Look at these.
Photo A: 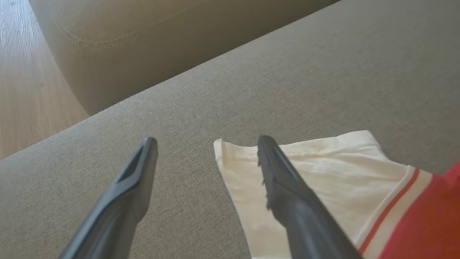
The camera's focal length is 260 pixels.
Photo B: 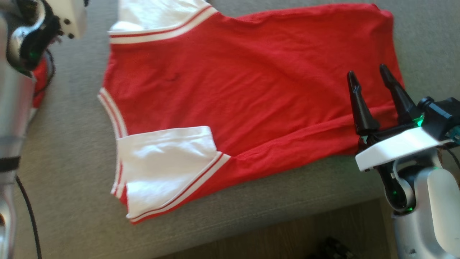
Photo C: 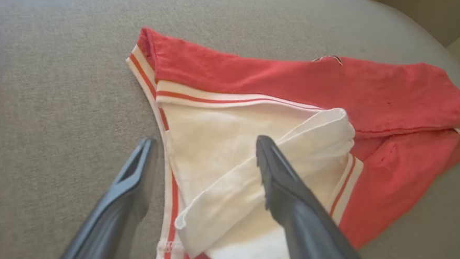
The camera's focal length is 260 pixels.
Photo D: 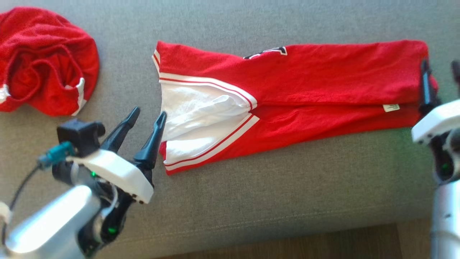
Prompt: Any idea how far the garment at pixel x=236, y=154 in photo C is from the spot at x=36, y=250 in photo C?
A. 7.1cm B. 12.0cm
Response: B

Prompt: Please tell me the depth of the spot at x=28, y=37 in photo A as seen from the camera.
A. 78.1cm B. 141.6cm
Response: A

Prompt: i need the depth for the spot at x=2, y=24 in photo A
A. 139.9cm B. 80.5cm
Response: B

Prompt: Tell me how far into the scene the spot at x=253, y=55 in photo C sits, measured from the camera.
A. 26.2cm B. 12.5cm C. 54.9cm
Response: A

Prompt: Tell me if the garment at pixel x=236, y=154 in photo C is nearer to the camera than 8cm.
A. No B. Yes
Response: A

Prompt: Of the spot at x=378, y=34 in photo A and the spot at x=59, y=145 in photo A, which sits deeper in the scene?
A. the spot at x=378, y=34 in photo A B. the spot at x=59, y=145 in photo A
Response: A

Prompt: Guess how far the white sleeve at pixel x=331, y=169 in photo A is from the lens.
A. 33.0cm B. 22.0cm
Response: B

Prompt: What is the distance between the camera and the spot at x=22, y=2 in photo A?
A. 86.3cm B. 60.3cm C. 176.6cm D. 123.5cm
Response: A

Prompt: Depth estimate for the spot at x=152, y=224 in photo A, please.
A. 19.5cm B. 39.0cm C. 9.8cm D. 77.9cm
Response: A

